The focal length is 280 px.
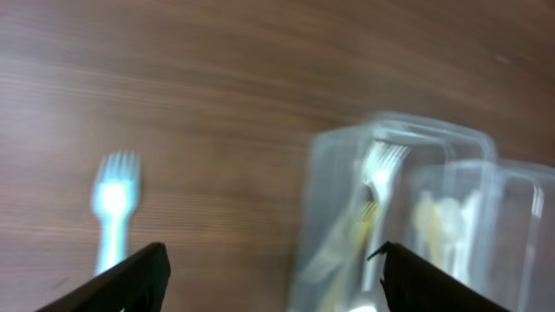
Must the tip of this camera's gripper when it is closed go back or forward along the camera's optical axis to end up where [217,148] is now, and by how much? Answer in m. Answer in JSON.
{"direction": "forward", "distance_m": 0.162}

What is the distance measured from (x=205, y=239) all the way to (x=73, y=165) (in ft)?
0.41

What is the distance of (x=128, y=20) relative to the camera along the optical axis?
0.747 ft

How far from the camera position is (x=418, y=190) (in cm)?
33.7

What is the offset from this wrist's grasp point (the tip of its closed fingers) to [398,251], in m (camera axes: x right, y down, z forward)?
(0.037, -0.005, -0.011)

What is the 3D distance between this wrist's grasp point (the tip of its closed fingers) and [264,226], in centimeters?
18.5

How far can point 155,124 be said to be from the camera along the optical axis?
239 mm

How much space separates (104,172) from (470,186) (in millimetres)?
419

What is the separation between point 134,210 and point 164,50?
0.451 feet

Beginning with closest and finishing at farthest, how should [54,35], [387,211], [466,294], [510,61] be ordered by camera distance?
[466,294], [54,35], [387,211], [510,61]

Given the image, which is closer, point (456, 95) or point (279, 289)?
point (279, 289)

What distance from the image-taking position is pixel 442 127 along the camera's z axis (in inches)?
13.63

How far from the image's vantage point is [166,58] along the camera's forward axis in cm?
23.9

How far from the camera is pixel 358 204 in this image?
1.017 ft

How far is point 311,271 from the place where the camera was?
0.30 meters

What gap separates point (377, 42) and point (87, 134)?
29.6 cm

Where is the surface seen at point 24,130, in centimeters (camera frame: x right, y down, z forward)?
(-19.0, -2.0, 20.9)

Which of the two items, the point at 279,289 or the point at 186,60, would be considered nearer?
the point at 186,60

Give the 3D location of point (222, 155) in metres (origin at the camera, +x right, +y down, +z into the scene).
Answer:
(-0.051, -0.001, 0.259)

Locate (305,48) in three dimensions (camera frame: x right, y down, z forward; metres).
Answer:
(0.027, -0.108, 0.281)

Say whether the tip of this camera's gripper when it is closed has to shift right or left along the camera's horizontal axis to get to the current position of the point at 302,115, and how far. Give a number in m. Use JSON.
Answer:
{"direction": "right", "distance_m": 0.025}

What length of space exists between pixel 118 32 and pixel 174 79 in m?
0.06

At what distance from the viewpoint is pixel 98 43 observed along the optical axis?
22.2 cm

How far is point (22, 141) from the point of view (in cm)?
20.9

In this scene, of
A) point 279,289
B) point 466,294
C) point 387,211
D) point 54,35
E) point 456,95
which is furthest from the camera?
point 456,95

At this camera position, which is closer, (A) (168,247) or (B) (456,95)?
(A) (168,247)
